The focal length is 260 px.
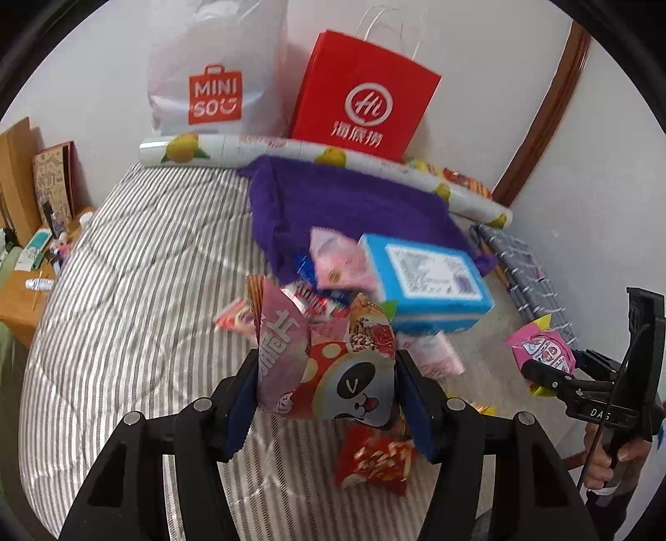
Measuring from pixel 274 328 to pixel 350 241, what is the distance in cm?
16.6

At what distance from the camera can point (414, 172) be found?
0.444 metres

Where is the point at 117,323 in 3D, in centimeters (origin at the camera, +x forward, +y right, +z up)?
(16.9, -18.9, -3.1)

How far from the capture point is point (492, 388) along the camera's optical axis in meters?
0.248

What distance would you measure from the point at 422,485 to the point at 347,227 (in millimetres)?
322

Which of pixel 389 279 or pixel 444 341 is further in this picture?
pixel 444 341

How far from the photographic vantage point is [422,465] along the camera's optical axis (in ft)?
0.572

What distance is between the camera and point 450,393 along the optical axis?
0.755 ft

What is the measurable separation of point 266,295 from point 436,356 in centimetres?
19.5

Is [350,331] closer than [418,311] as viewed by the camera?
Yes

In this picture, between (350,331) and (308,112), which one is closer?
(350,331)

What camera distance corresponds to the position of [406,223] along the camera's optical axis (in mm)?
408

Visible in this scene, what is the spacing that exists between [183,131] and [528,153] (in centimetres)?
91.9

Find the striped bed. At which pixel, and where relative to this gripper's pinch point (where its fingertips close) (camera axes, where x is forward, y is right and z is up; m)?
[137,266], offset (0.083, -0.200, 0.059)

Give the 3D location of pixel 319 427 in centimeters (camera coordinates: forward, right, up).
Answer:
(17.8, -0.7, -10.7)

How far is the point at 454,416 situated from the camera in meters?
0.064

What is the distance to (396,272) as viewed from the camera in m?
0.229

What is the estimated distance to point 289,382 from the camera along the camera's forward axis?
0.089 metres
